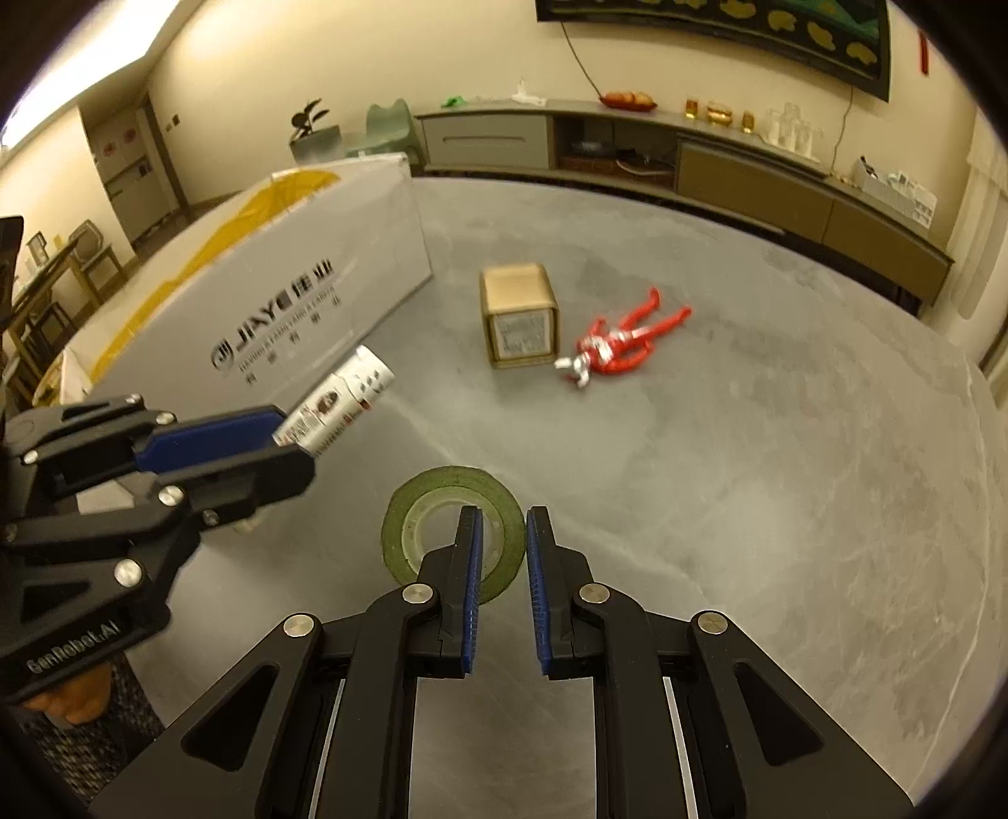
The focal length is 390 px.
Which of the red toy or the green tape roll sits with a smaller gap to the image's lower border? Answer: the green tape roll
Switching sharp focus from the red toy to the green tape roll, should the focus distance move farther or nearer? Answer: nearer
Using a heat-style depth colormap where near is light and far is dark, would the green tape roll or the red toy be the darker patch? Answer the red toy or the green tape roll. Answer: the red toy
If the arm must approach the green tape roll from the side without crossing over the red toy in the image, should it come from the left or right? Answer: left
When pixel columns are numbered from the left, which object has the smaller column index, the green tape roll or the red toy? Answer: the green tape roll
